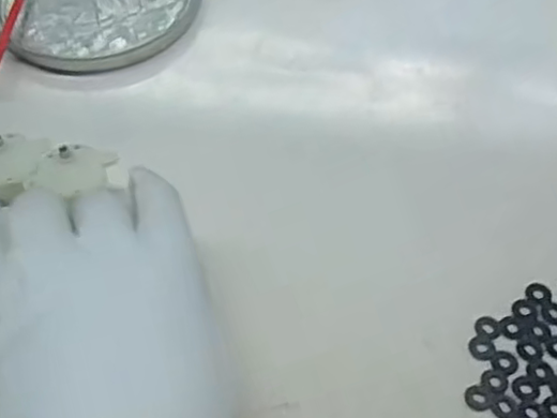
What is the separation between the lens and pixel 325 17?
0.428 metres

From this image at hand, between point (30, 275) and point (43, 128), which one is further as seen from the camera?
point (43, 128)

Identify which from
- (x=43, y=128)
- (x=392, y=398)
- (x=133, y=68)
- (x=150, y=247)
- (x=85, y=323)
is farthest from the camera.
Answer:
(x=133, y=68)

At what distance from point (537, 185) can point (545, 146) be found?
0.026 metres

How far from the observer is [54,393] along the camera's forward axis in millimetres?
197

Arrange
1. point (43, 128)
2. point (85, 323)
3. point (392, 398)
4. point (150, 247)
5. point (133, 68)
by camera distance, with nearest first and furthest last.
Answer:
point (85, 323) → point (150, 247) → point (392, 398) → point (43, 128) → point (133, 68)

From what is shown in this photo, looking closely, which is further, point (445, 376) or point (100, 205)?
point (445, 376)

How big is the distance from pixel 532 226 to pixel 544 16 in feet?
0.478

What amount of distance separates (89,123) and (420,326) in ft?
0.631

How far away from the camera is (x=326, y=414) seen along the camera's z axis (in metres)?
0.281

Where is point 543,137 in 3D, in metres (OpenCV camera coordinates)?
(0.128, -0.034, 0.371)

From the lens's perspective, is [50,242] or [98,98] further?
[98,98]

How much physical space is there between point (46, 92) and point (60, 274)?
0.186 meters

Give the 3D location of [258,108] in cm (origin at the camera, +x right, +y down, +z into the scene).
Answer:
(-1.1, -5.2, 37.7)

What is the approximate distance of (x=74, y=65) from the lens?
394 mm

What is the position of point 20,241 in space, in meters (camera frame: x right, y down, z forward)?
(-0.086, 0.010, 0.226)

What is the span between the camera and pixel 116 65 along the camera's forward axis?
0.397 metres

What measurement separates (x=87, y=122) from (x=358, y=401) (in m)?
0.196

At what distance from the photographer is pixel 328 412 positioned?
28.2cm

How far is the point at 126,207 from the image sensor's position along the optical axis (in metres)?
0.268

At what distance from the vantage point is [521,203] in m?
0.347

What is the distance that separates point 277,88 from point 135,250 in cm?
17.2

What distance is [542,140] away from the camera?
37.0cm
